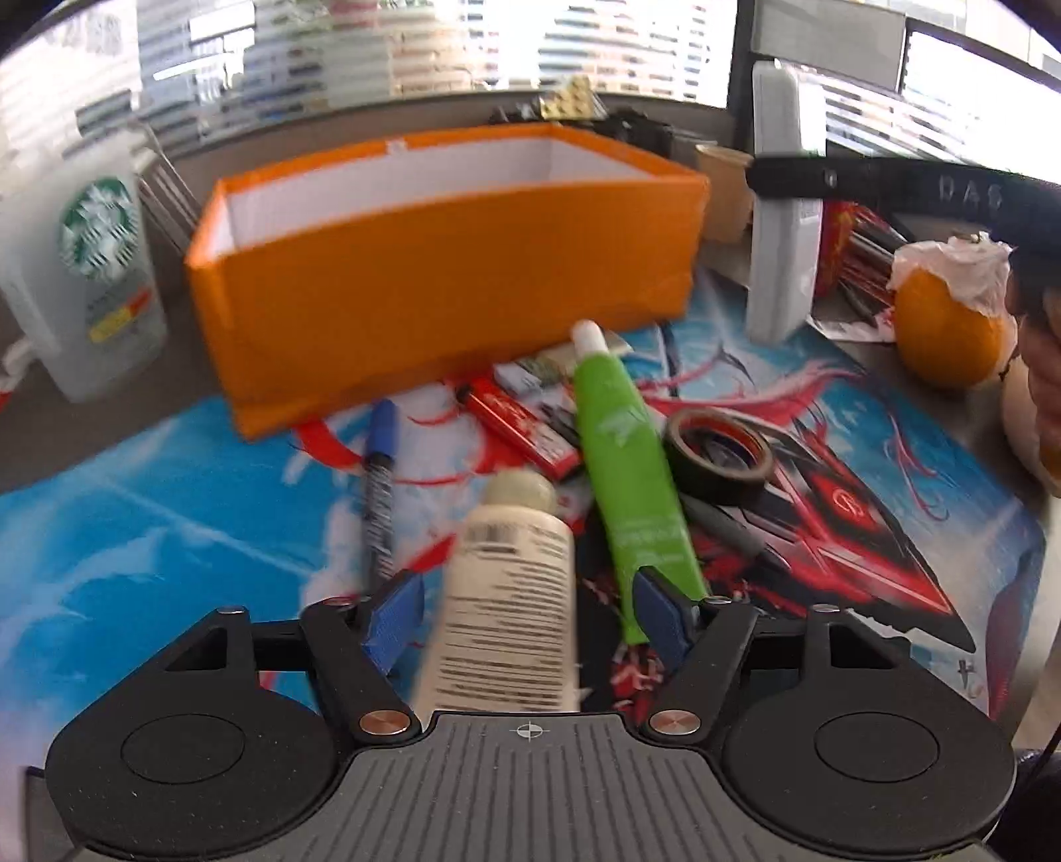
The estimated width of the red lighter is 2.0 cm.
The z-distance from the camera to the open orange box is 21.9 cm.
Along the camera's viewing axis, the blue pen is 20.4 cm out.
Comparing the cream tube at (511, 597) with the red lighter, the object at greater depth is the red lighter.
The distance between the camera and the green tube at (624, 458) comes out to 20.1 cm.
